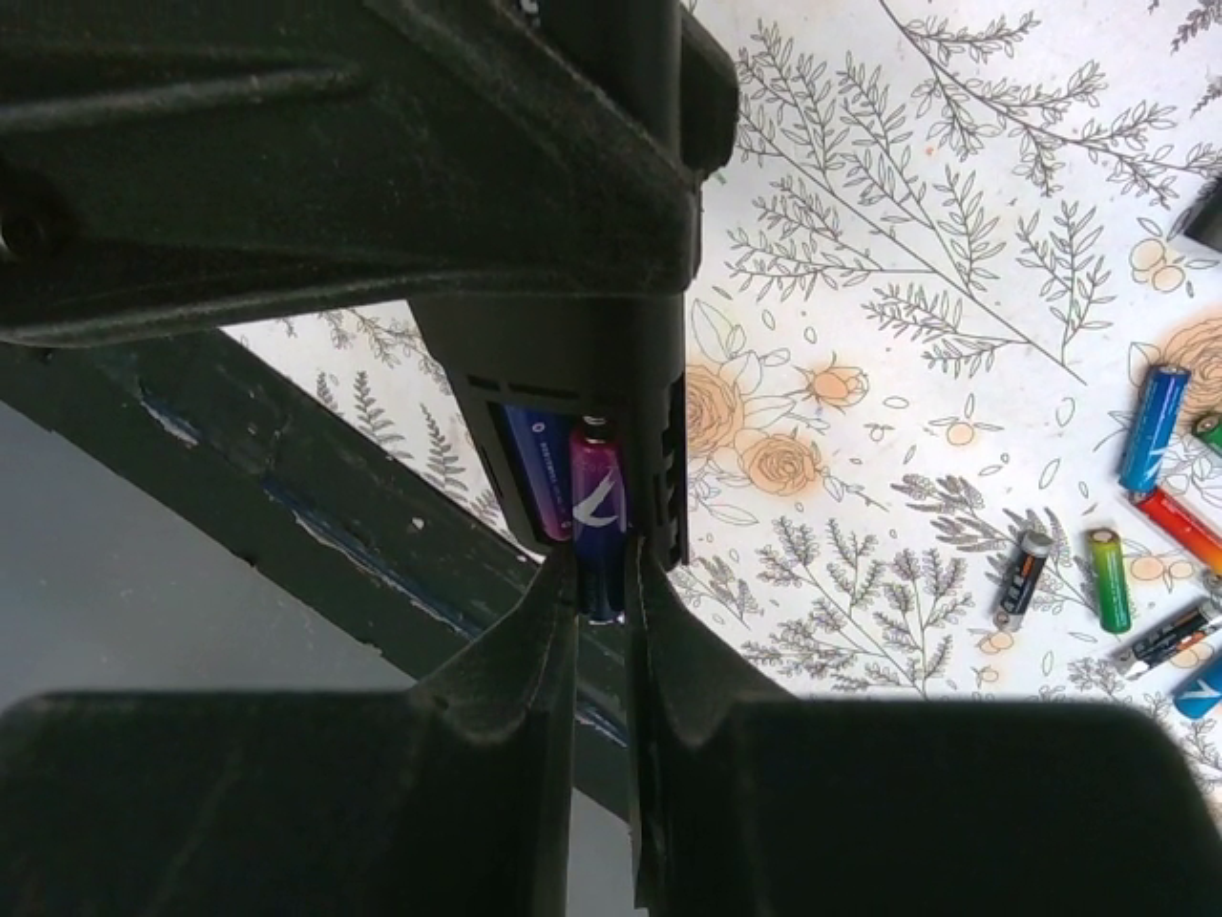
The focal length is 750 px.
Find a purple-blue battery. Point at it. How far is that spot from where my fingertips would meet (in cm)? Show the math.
Where the fingertips would meet: at (604, 563), depth ≈ 14.9 cm
Purple-blue battery: at (1165, 390), depth ≈ 23.3 cm
Forward = object depth - fingertip depth = 23.3 - 14.9 = 8.4 cm
Right of the fingertips ≈ 17.6 cm
Down from the fingertips ≈ -4.3 cm
Straight-line distance = √(forward² + right² + down²) = √(8.4² + 17.6² + (-4.3)²) = 20.0 cm
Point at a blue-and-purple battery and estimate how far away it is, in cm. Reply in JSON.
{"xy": [541, 434], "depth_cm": 12.2}
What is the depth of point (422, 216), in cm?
7.6
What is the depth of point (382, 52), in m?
0.06
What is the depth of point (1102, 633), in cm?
29.3
